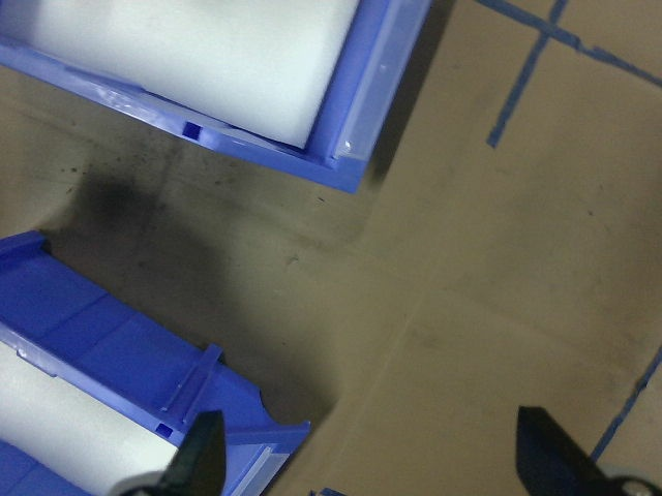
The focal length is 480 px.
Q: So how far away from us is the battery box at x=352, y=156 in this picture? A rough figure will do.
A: I'd estimate 14 inches.
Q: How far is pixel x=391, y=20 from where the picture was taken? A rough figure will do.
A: The camera is 14 inches from pixel x=391, y=20.
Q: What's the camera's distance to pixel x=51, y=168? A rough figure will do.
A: Roughly 17 inches.
